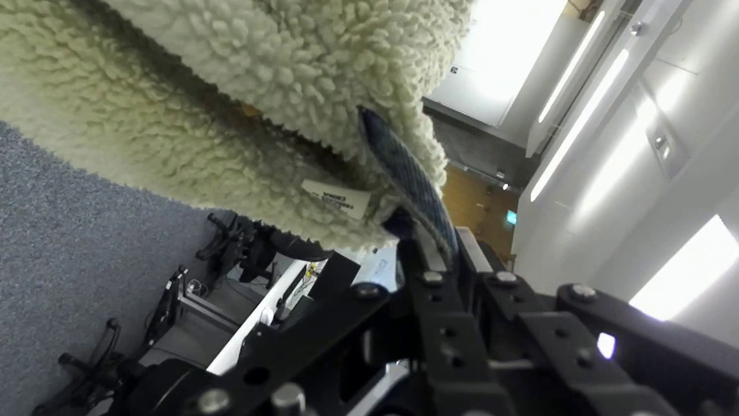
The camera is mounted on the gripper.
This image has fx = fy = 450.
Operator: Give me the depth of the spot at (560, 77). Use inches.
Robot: 248.5
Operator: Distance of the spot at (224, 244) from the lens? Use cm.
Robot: 380.8
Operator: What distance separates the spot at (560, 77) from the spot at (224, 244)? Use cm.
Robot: 506.1
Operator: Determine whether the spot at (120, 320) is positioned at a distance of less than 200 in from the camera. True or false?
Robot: true
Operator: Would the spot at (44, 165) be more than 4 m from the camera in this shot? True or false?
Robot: false
